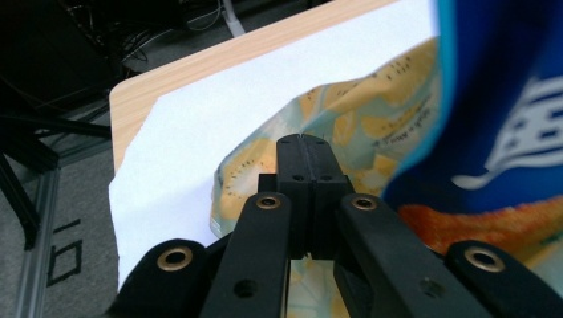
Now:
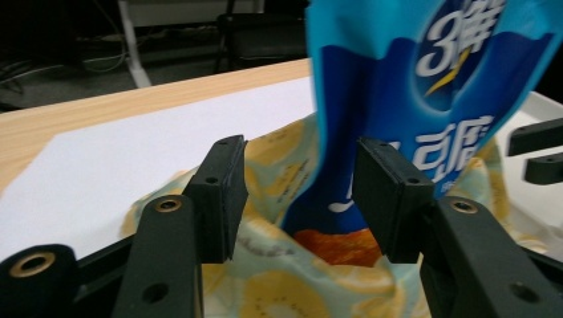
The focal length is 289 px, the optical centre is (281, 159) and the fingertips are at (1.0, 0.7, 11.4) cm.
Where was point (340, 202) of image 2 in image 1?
[471, 174]
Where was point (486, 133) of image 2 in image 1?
out of view
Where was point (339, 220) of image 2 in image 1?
[467, 198]
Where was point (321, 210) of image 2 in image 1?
[441, 183]
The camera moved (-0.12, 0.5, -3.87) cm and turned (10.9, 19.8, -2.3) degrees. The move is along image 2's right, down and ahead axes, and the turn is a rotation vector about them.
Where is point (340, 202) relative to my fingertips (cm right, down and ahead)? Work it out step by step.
Same point in image 1: (471, 174)
Lens distortion: small
With the camera's turn undone = (471, 174) rotated by (-10.9, -19.8, 2.3) degrees = (352, 230)
Parallax in y = 230 - 202 = 28 px
Pixels from centre = 230 - 159 = 71 px
Depth = (focal length * move down - pixels from centre * move ahead) / parallax = (289 * 0.5 - 71 * (-3.87)) / 28 = (144.5 - (-274.77)) / 28 = 419.27 / 28 = 15.0 cm
Right of the camera = (x - centre x) * depth / focal length = (340 - 281) * 15.0 / 289 = 3.1 cm
Down from the camera = (y - centre y) * depth / focal length = (202 - 159) * 15.0 / 289 = 2.2 cm
Offset = (right, down, depth) - fingertips = (3.1, 2.2, 15.0) - (1.0, 0.7, 11.4) = (2.1, 1.5, 3.6) cm
Would closing now pinch that exact spot? no
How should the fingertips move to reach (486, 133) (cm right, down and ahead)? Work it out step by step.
Same point in image 1: out of view, so can't triangulate
Depth ≈ 17.5 cm
Right of the camera ≈ 12.6 cm
Down from the camera ≈ -1.6 cm
Offset = (right, down, depth) - fingertips = (12.6, -1.6, 17.5) - (1.0, 0.7, 11.4) = (11.6, -2.3, 6.1) cm
Would closing now pinch that exact spot? no
